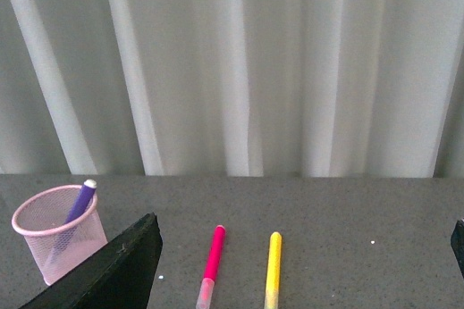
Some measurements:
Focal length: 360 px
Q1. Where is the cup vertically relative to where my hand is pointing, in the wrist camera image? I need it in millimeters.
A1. 210 mm down

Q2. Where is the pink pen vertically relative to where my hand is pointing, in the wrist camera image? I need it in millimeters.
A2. 291 mm down

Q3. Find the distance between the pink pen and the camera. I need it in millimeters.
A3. 458 mm

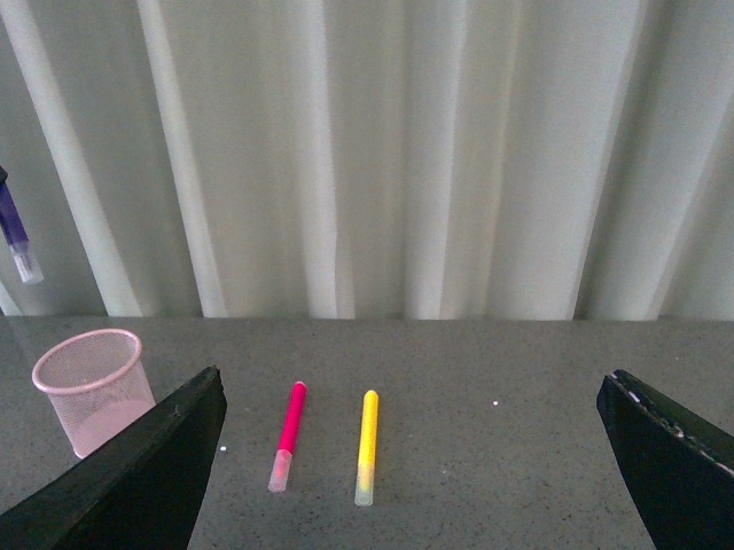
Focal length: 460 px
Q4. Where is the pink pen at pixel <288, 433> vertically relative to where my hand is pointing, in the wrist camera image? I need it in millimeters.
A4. 290 mm down

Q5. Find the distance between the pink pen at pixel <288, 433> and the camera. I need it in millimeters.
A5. 454 mm

